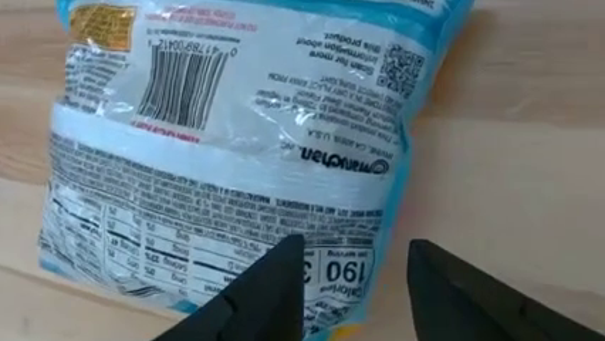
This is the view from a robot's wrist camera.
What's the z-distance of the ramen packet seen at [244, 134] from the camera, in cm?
Looks like 11.7 cm.
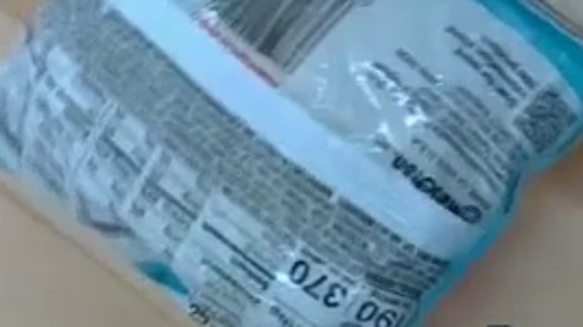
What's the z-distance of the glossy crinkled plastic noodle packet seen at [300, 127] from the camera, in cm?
Looks like 14.5 cm.
